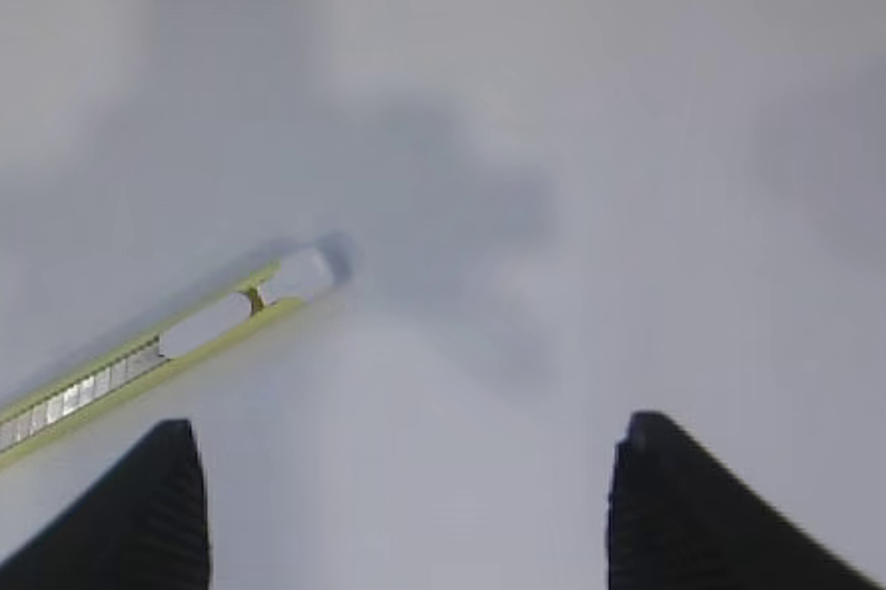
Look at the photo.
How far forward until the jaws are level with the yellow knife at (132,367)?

0.14 m

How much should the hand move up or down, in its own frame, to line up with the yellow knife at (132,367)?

down 0.08 m

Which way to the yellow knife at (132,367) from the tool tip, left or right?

left

